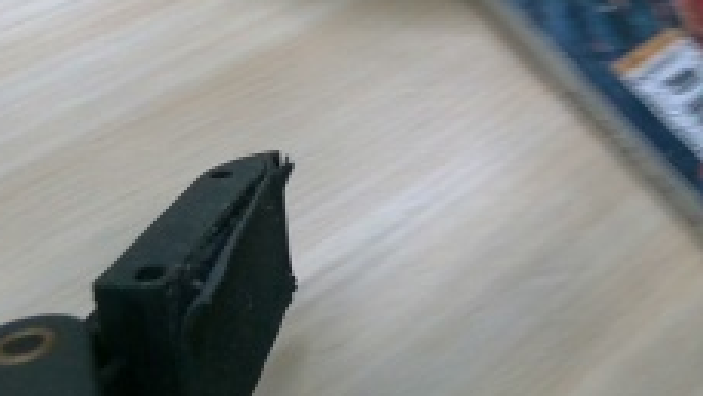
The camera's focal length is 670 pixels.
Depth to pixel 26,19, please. About 151 mm
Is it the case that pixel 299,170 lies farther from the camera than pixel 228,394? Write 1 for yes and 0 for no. 1
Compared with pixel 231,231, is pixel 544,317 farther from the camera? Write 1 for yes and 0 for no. 1
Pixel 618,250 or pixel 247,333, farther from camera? Pixel 618,250
